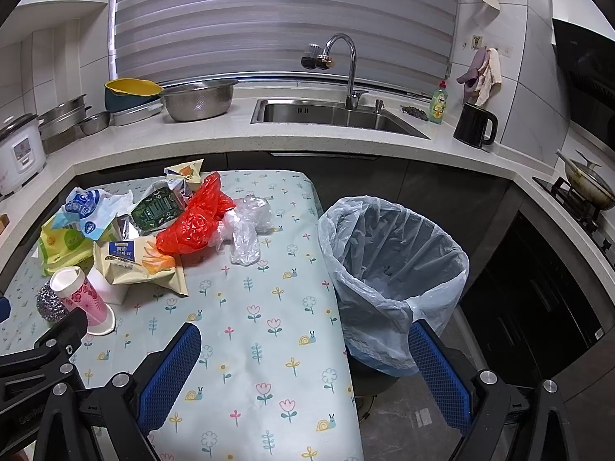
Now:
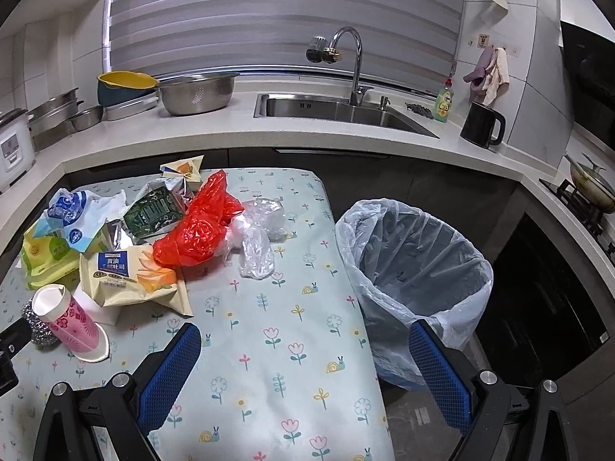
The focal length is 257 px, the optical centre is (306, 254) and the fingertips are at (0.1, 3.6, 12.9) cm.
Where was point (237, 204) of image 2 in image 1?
[230, 201]
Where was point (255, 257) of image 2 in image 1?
[243, 246]
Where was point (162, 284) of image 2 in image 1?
[163, 267]
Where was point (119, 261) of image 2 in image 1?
[127, 249]
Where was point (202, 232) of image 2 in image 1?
[198, 224]
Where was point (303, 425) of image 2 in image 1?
[275, 389]
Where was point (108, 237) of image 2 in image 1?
[117, 229]
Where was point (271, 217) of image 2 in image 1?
[258, 213]
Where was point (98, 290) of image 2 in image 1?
[109, 270]
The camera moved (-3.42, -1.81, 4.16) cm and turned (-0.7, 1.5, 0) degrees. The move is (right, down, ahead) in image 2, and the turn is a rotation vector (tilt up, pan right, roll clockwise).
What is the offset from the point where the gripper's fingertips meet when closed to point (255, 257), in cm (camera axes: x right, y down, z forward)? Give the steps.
Match in image 1: (243, 246)
Lens distortion: too large to triangulate
Depth by eye ≈ 30.2 cm
Right of the camera = (x - centre x) × depth / focal length = (255 - 306) × 30.2 / 257 = -6.0 cm
Down from the camera = (y - centre y) × depth / focal length = (257 - 254) × 30.2 / 257 = 0.4 cm
From the fingertips = (right, down, depth) - fingertips = (-6.0, 0.4, 30.2) - (0.1, 3.6, 12.9) = (-6.1, -3.2, 17.3) cm
If I closed now, would that point be between the fingertips? no
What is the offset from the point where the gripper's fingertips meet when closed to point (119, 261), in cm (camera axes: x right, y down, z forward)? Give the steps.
Match in image 1: (127, 249)
Lens distortion: too large to triangulate
Depth by eye ≈ 23.6 cm
Right of the camera ≈ -21.4 cm
Down from the camera ≈ 0.9 cm
From the fingertips = (right, down, depth) - fingertips = (-21.4, 0.9, 23.6) - (0.1, 3.6, 12.9) = (-21.5, -2.7, 10.7) cm
If I closed now, would that point be between the fingertips? no
